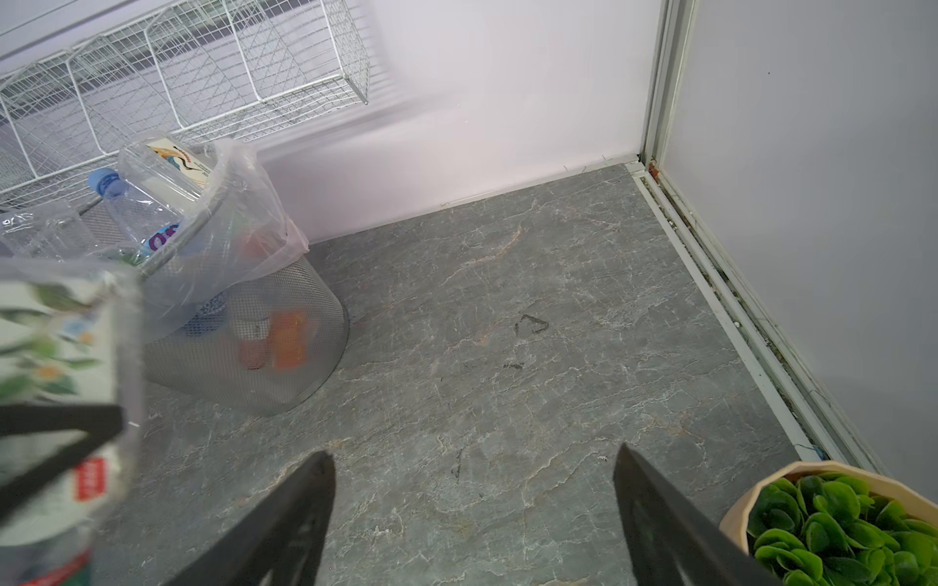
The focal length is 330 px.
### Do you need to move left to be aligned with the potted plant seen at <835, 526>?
Nope

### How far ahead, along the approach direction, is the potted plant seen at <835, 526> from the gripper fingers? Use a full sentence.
Counting only the direction the gripper points, the potted plant seen at <835, 526> is ahead of the jaw tips by 5.5 cm.

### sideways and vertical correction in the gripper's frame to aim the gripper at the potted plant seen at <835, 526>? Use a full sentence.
To center the potted plant seen at <835, 526> on the tool axis, the gripper moves 22.6 cm to the right and 13.2 cm down.

